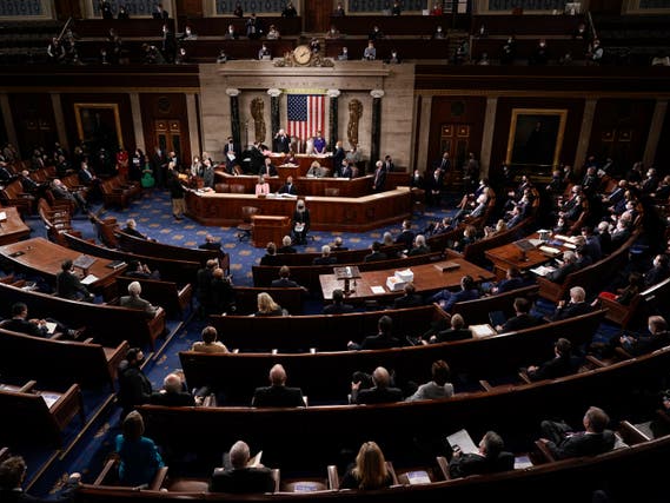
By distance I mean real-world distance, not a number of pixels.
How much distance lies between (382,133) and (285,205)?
206 inches

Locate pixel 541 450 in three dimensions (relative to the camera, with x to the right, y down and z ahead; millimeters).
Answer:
(1627, 1573, 3975)

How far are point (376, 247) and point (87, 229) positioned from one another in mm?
7514

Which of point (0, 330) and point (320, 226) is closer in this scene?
point (0, 330)

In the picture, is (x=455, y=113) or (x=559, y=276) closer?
(x=559, y=276)

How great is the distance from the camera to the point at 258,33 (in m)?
15.7

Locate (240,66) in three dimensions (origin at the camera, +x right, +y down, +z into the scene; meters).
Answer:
(-2.90, -5.69, 15.18)

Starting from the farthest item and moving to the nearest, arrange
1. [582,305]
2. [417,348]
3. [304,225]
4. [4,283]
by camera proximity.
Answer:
[304,225]
[4,283]
[582,305]
[417,348]

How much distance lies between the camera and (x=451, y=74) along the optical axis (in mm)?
14641

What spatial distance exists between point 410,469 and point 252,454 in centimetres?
132

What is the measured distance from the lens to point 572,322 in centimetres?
556

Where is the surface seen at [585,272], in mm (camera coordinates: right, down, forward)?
(3564, 302, 7174)

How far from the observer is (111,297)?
729 cm

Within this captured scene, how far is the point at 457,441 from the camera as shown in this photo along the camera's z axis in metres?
4.10

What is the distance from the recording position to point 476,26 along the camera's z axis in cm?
1614

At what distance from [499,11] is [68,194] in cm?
1422

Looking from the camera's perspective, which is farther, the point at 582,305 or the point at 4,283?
the point at 4,283

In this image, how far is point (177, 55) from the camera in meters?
16.3

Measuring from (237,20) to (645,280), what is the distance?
14789mm

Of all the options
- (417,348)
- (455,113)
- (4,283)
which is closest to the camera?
(417,348)

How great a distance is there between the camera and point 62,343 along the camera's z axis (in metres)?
5.07

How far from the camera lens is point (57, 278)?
22.2 ft

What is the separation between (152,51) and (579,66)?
12.9 meters
